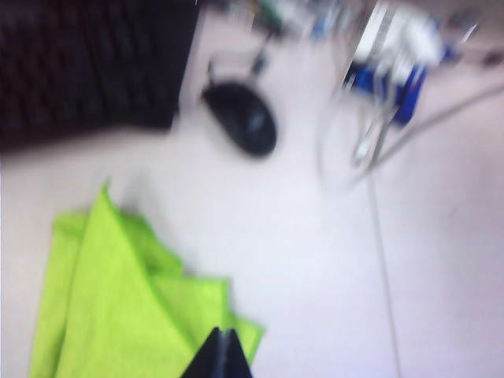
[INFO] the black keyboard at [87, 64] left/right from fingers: Left by 0.166 m
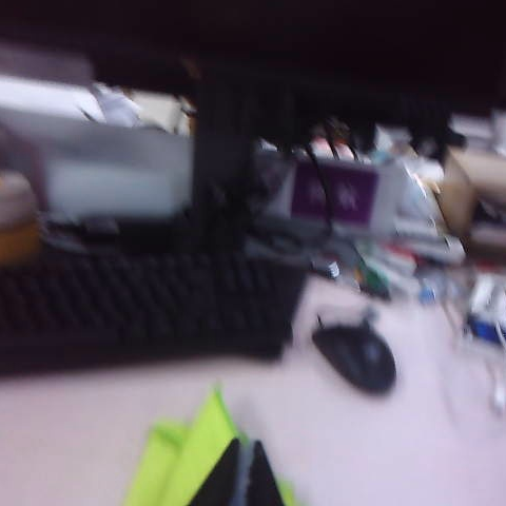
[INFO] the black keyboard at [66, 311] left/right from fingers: Left by 0.212 m
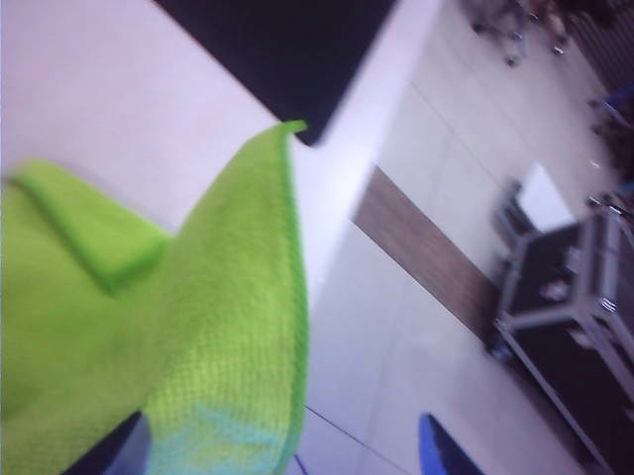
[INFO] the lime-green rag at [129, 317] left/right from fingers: Left by 0.078 m
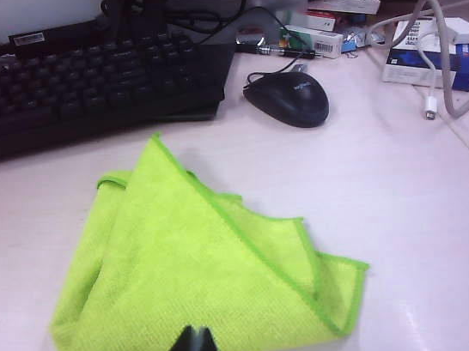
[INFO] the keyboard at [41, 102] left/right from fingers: Left by 0.186 m
